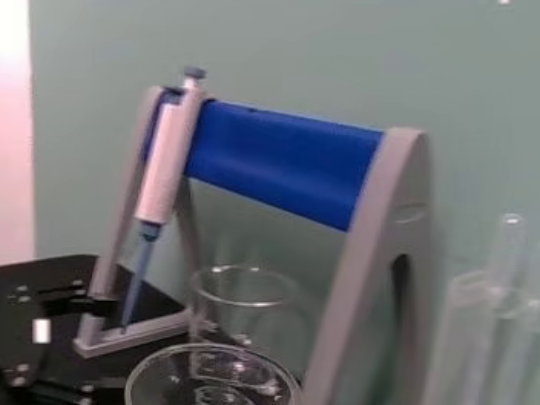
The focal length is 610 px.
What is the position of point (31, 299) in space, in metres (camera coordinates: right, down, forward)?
(-0.161, 0.066, 0.389)

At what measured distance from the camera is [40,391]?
34.3 centimetres

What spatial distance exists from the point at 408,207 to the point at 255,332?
0.177 metres

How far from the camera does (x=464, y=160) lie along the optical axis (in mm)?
457

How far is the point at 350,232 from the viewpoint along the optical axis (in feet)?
1.292

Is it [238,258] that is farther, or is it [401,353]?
[238,258]

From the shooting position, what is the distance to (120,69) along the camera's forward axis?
79.0 cm

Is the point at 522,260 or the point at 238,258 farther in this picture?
the point at 238,258

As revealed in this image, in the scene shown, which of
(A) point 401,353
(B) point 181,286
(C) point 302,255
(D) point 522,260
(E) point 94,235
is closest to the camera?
(D) point 522,260

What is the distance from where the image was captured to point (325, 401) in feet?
1.273

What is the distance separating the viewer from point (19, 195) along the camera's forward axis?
3.425 ft

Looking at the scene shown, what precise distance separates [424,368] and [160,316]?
1.103ft

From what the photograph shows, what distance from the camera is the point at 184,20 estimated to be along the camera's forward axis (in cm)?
67.9

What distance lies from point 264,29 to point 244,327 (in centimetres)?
28.3

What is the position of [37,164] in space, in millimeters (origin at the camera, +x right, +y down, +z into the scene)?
(-415, -69, 1043)

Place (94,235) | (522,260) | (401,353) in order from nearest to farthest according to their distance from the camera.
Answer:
(522,260)
(401,353)
(94,235)

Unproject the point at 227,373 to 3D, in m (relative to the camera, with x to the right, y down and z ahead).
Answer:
(-0.012, 0.047, 0.164)

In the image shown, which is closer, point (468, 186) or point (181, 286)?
point (468, 186)

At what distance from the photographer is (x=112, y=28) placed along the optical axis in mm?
797

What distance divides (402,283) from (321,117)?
0.597 feet

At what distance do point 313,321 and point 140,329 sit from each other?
189 millimetres

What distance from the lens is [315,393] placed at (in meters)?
0.392

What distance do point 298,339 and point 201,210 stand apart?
0.620 ft
